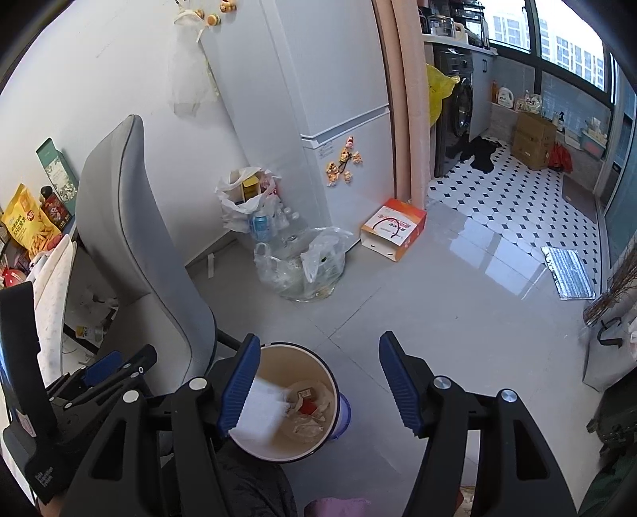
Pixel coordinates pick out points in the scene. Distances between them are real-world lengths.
pixel [385, 165] ↔ pixel [281, 246] distance - 577 millimetres
camera-to-pixel [281, 246] distance - 980 millimetres
pixel [364, 205] z-depth - 1016 millimetres
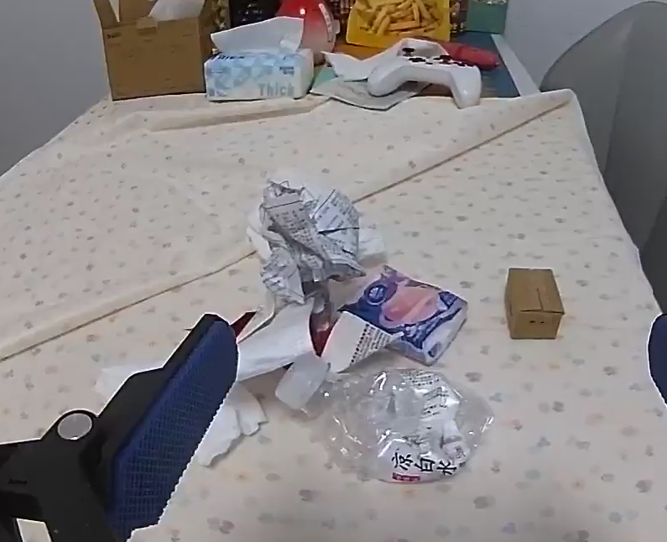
pixel [311, 530] ↔ pixel [482, 328] distance - 179 millimetres
camera-to-pixel [451, 18] distance - 885 millimetres
pixel [436, 104] z-depth - 629 millimetres
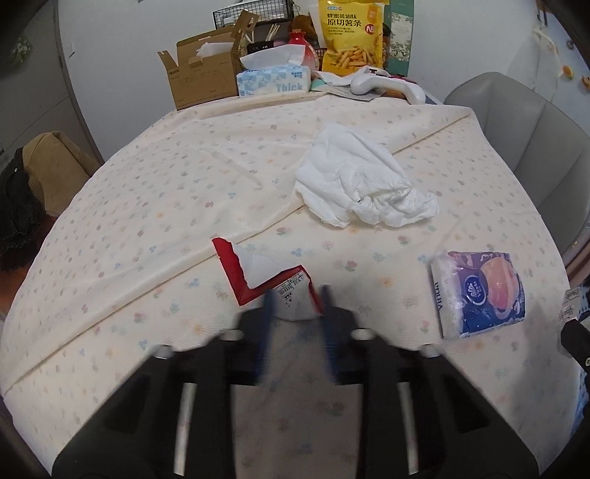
pixel [379, 136] ↔ pixel [228, 297] distance - 235 millimetres
camera-to-pixel [317, 192] distance - 158 millimetres
pixel [228, 297] z-depth - 135 millimetres
